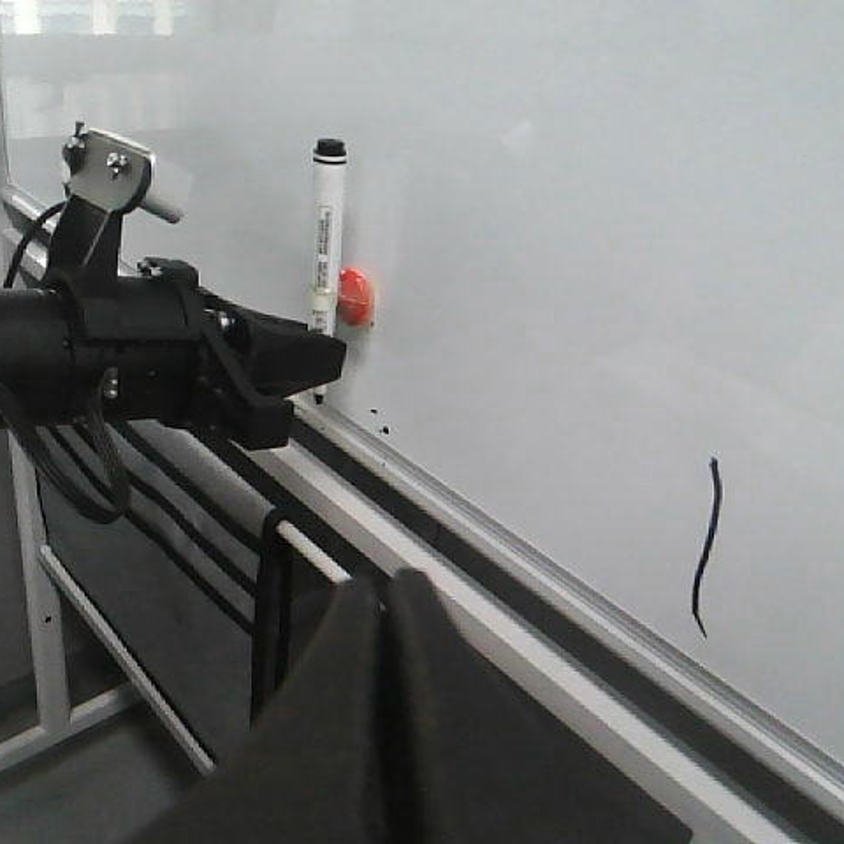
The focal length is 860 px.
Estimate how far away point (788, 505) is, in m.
0.292
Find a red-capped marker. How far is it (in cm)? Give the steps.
Position in the image: (356, 289)
Opposite edges: (356, 269), (356, 326)
Span in the image = 326 - 269 = 57 px
Actual span ~ 2.8 cm
Distance = focal length * actual span / span in the image = 860 * 2.8 / 57 = 42.2 cm
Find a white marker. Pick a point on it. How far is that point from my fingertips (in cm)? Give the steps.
Where the fingertips would meet: pixel (396, 637), depth ~ 11.7 cm
White marker: pixel (327, 150), depth ~ 39.3 cm
Forward = object depth - fingertip depth = 39.3 - 11.7 = 27.6 cm
Right of the fingertips ~ -3.0 cm
Down from the fingertips ~ -14.7 cm
Total distance = sqrt(forward**2 + right**2 + down**2) = sqrt(27.6**2 + (-3.0)**2 + (-14.7)**2) = 31.4 cm
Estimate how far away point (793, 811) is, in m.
0.328
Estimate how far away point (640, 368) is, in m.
0.321
